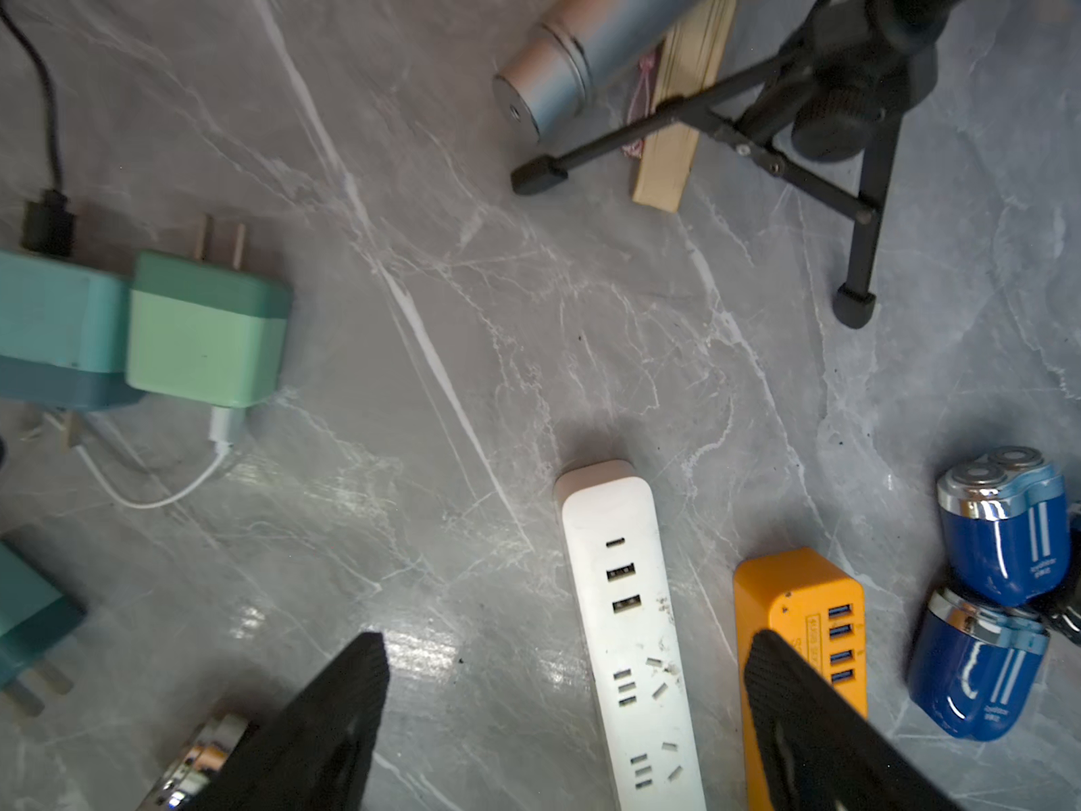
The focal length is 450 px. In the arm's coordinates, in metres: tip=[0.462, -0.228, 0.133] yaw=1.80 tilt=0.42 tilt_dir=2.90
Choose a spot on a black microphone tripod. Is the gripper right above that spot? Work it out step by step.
Black microphone tripod: pixel (813, 141)
Spot straight below the gripper: (520, 488)
Gap right in the image ≈ 0.082 m
Gap up in the image ≈ 0.118 m
Image right, in the arm's axes = (cos(yaw), sin(yaw)) = (cos(1.80), sin(1.80)) = (-0.227, 0.974)
Image up, in the arm's axes = (-sin(yaw), cos(yaw)) = (-0.974, -0.227)
Move = gap right × image right + gap up × image up = 0.082 × (-0.227, 0.974) + 0.118 × (-0.974, -0.227) = (-0.134, 0.053) m
Goal = tip + move = (0.462, -0.228) + (-0.134, 0.053) = (0.328, -0.175) m
Length of the move = √((-0.134)² + 0.053²) = 0.144 m
Lined up (within 0.02 m)? 0.144 ≥ 0.02, so no
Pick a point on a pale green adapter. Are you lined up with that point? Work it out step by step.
Pale green adapter: pixel (207, 330)
Spot straight below the gripper: (520, 488)
Gap right in the image ≈ -0.111 m
Gap up in the image ≈ 0.066 m
Image right, in the arm's axes = (cos(yaw), sin(yaw)) = (cos(1.80), sin(1.80)) = (-0.227, 0.974)
Image up, in the arm's axes = (-sin(yaw), cos(yaw)) = (-0.974, -0.227)
Move = gap right × image right + gap up × image up = -0.111 × (-0.227, 0.974) + 0.066 × (-0.974, -0.227) = (-0.039, -0.123) m
Goal = tip + move = (0.462, -0.228) + (-0.039, -0.123) = (0.423, -0.351) m
Length of the move = √((-0.039)² + (-0.123)²) = 0.129 m
Lined up (within 0.02 m)? 0.129 ≥ 0.02, so no
